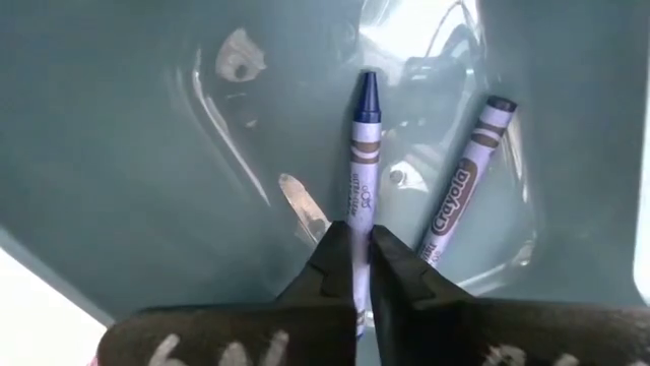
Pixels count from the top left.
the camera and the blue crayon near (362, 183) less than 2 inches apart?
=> No.
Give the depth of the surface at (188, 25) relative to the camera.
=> 3.1 inches.
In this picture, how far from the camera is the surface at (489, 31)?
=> 3.4 inches.
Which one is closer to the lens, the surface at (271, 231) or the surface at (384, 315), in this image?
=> The surface at (384, 315).
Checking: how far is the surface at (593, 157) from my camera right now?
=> 3.4 inches.
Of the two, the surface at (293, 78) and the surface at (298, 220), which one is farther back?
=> The surface at (298, 220).
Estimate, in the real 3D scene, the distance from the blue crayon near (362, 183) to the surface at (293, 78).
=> 1.4 inches.
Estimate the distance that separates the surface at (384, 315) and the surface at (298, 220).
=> 1.7 inches.
